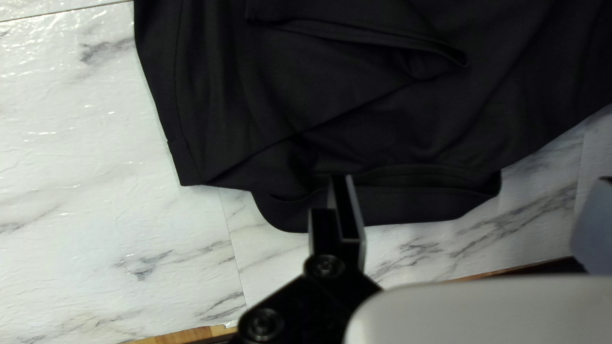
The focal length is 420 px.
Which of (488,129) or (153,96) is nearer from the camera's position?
(153,96)

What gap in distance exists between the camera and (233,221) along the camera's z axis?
341 mm

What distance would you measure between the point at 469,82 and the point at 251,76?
161 millimetres

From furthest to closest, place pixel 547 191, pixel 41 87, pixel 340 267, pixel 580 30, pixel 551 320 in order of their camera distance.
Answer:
pixel 547 191 > pixel 580 30 > pixel 41 87 > pixel 340 267 > pixel 551 320

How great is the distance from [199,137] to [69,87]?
0.096m

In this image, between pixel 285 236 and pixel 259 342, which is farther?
pixel 285 236

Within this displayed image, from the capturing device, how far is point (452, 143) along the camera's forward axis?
333mm

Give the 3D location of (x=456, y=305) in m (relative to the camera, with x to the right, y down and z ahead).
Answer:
(0.027, 0.024, 0.075)

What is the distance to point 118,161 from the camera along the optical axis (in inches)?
12.15

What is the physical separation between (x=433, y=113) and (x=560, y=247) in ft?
0.668

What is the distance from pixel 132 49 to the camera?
0.283 metres

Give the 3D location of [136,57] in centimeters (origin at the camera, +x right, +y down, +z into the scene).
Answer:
(-11.5, -7.8, 28.5)

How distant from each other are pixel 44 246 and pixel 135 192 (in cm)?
8.6

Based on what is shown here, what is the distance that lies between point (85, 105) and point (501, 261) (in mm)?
379

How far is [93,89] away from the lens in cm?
28.8

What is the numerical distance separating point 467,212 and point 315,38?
181 millimetres

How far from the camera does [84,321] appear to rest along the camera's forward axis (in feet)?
1.156

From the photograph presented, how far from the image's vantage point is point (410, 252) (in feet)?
1.249

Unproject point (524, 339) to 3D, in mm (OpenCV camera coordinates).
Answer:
(35, 27, 69)

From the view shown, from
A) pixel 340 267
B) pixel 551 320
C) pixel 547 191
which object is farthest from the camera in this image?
pixel 547 191

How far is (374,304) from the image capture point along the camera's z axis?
0.077 metres

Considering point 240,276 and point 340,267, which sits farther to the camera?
point 240,276

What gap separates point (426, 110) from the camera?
0.320 meters
